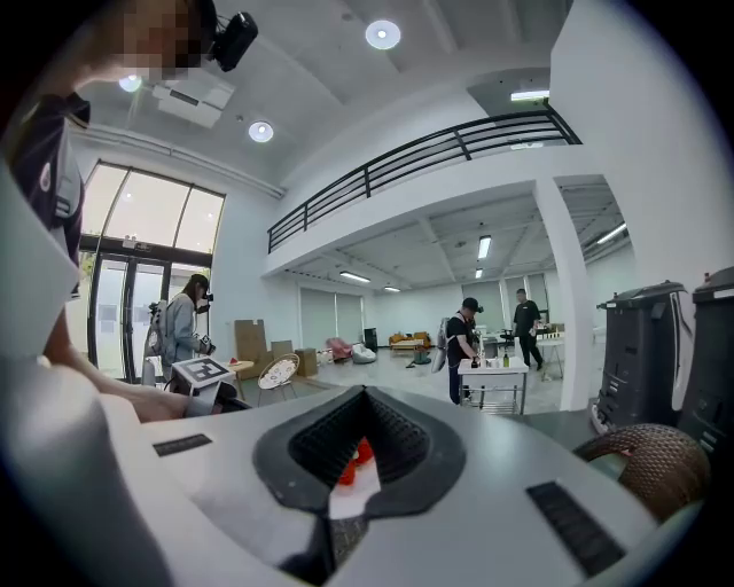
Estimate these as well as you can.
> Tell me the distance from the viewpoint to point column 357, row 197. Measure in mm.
2466 millimetres from the camera.
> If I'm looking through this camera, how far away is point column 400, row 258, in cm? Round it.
The depth is 390 centimetres.
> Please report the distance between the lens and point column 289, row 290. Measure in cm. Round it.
The camera is 427 centimetres from point column 289, row 290.
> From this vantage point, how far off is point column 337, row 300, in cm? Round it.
The camera is 581 centimetres from point column 337, row 300.
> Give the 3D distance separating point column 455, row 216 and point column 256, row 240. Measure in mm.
Roughly 4205 millimetres in a straight line.
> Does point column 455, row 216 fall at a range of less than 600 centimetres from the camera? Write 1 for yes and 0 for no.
1
